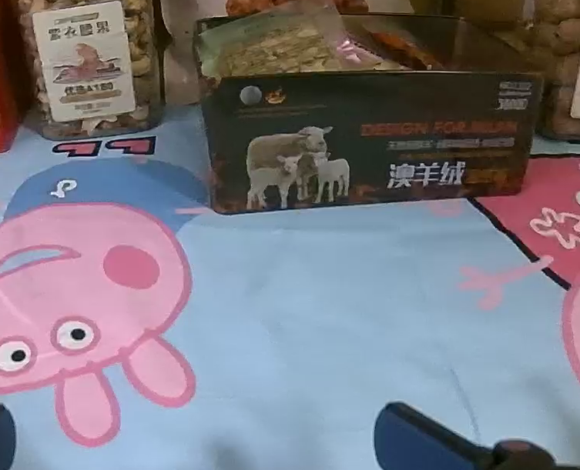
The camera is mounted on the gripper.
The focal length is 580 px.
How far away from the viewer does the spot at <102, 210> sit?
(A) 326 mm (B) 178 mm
(A) 326 mm

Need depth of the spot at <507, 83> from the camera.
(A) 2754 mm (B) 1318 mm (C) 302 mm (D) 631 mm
(C) 302 mm

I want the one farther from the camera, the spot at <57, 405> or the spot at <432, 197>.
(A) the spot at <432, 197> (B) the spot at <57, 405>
(A) the spot at <432, 197>

